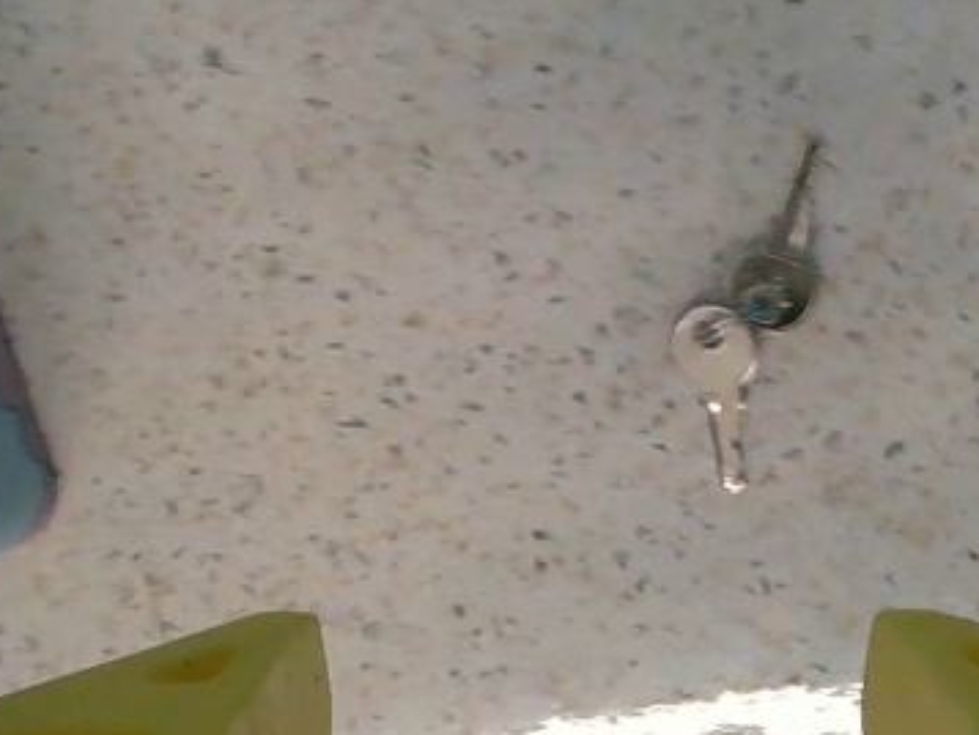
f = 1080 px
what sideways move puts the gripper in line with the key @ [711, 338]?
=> Right: 20 mm
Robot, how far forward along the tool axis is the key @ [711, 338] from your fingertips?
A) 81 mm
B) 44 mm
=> A
